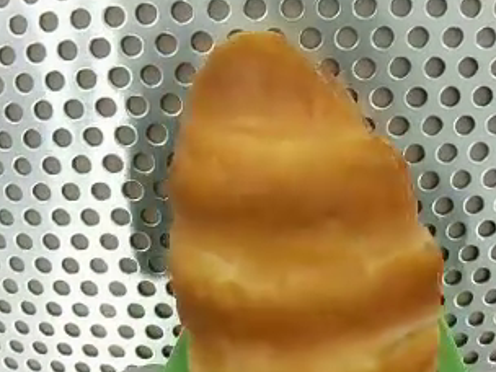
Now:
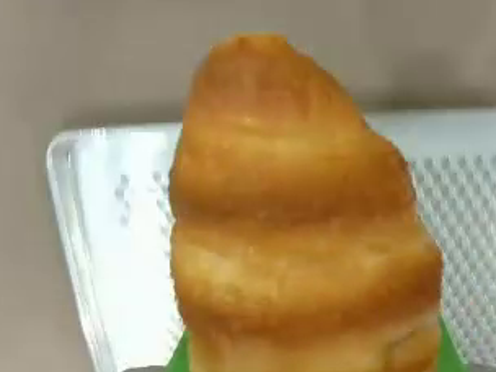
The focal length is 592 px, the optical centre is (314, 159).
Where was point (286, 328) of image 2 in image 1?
moved
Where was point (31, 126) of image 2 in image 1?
out of view
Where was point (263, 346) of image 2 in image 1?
moved
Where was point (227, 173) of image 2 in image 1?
moved
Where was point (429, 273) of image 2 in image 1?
on the gripper
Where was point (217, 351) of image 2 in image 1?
on the gripper
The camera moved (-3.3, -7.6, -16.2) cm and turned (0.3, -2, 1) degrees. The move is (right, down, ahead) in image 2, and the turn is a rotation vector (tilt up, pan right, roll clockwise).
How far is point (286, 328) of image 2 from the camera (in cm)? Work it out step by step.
Match in image 1: it moved, so can't triangulate
Depth ≈ 9.4 cm
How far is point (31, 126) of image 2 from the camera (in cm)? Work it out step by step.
Match in image 1: out of view, so can't triangulate
Depth ≈ 26.8 cm
